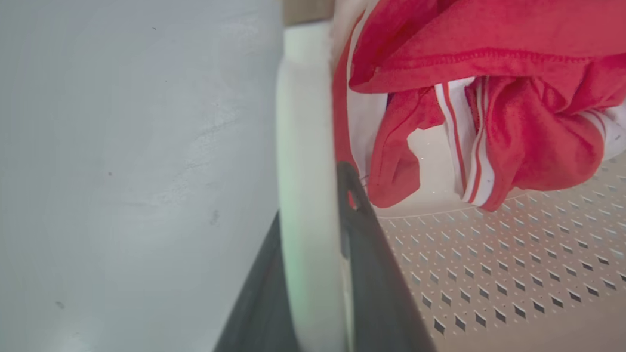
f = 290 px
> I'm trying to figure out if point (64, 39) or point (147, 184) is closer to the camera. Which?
point (64, 39)
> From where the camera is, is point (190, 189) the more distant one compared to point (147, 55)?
Yes
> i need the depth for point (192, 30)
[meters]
Approximately 0.244 m.
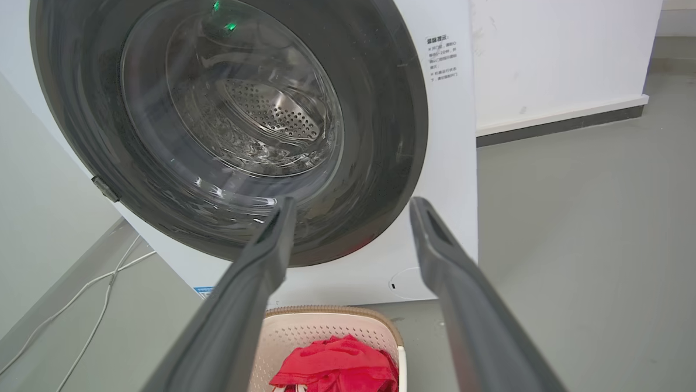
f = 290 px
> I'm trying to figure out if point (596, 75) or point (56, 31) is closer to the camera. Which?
point (56, 31)
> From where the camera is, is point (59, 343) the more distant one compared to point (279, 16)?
Yes
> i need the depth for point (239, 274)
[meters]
Approximately 0.080 m.
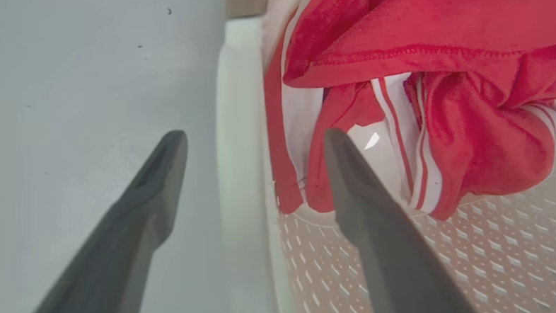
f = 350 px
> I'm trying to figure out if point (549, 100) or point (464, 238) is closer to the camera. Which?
point (549, 100)
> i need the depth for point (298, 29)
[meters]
Approximately 0.202 m.
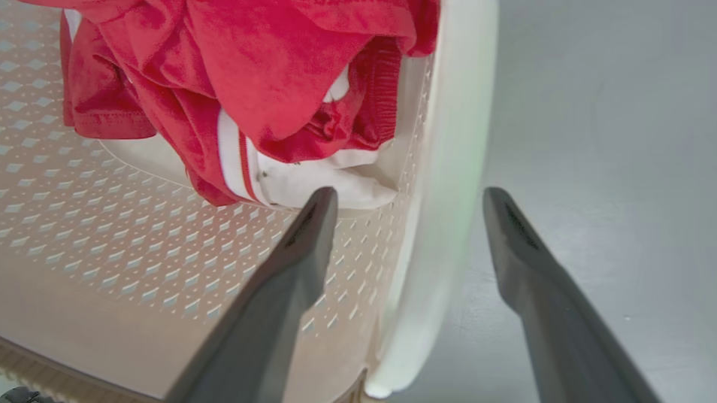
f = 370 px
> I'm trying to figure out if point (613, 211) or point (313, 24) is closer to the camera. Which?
point (313, 24)
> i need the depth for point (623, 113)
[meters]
Approximately 0.210 m.
